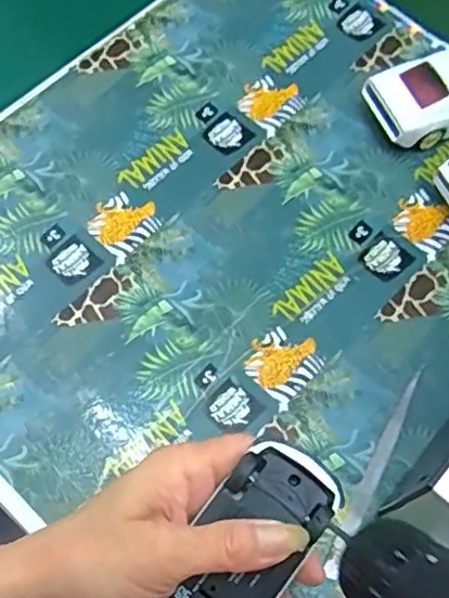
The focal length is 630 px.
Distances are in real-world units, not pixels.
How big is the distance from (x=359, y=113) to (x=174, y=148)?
13.5 cm

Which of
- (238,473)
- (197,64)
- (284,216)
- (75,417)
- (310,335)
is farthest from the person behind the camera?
(197,64)

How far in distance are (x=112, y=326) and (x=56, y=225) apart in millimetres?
84

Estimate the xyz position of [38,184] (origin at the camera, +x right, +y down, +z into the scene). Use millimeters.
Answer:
(-127, -76, 441)

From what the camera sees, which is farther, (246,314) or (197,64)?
(197,64)

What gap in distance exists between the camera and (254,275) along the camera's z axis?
0.418m

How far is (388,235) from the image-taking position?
0.440 m

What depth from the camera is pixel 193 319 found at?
1.315 ft

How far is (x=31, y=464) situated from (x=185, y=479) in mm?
115

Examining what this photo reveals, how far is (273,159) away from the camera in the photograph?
1.521 ft

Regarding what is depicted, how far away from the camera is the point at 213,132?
471 millimetres

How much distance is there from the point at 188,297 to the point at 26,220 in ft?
0.400

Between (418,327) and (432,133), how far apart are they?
14.1 centimetres

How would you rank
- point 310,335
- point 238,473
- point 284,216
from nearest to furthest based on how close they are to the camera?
point 238,473, point 310,335, point 284,216

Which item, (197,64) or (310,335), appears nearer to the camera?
(310,335)

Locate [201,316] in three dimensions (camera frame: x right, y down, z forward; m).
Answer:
(-0.015, 0.013, 0.402)

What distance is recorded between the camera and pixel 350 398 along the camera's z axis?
0.384m

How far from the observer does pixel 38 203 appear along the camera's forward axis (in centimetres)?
43.5

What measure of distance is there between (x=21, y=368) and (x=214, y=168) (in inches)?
7.57

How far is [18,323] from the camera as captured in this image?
39.0cm

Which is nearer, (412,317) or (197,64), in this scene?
(412,317)

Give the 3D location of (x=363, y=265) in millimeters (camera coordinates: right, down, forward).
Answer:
(89, -19, 428)

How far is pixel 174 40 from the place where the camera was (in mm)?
510
